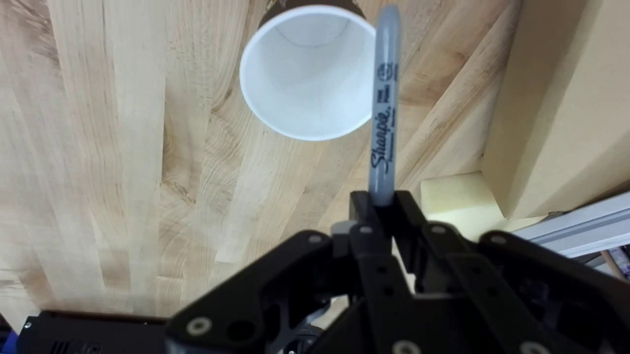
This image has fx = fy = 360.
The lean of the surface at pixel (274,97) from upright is 6 degrees.
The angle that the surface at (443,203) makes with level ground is 87 degrees.
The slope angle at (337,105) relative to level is 85 degrees.
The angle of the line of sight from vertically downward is 50 degrees.
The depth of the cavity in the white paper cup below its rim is 10.3 cm.
